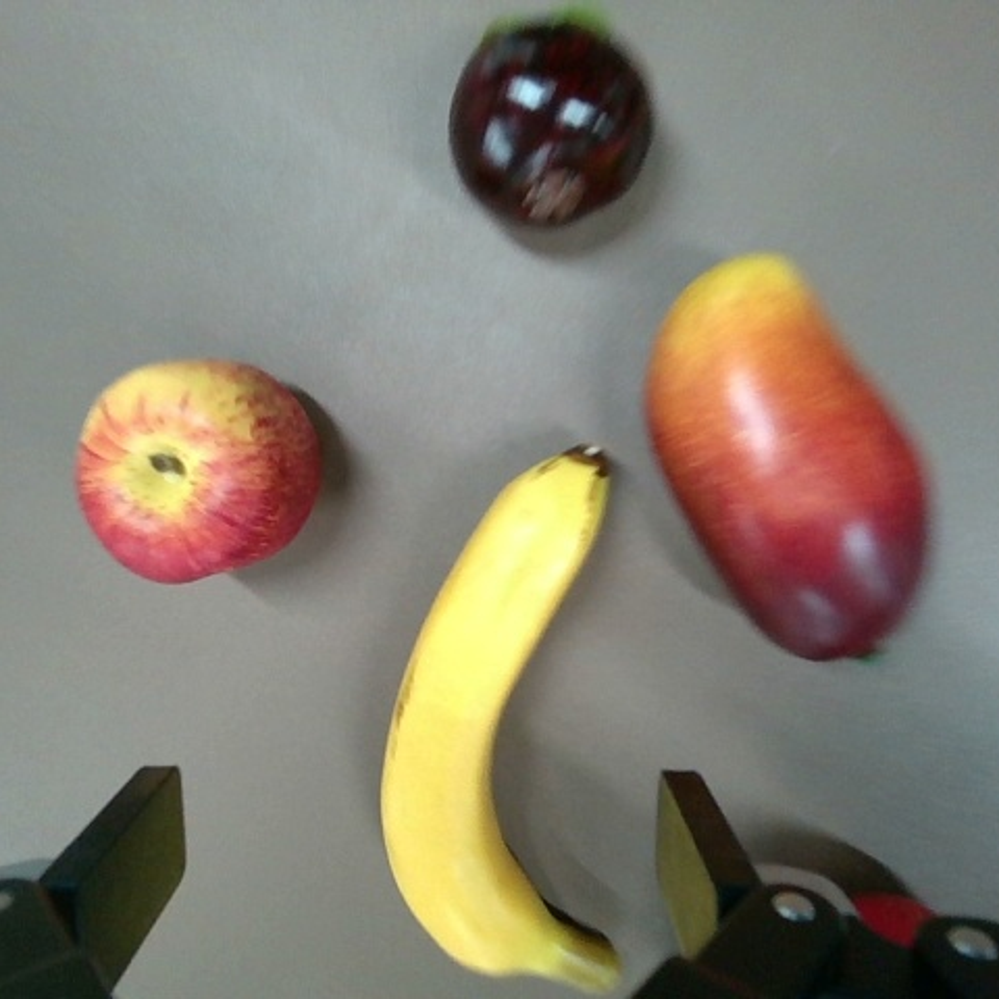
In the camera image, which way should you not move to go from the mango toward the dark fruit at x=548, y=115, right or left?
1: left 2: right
2: right

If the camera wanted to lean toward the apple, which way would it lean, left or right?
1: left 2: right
1: left

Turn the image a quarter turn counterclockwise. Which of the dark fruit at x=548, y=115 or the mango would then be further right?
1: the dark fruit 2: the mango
2: the mango

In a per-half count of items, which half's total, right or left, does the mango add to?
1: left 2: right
2: right

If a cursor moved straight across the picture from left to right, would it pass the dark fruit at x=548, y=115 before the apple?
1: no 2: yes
1: no

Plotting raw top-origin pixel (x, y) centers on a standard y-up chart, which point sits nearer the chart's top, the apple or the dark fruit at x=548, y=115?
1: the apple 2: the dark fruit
1: the apple

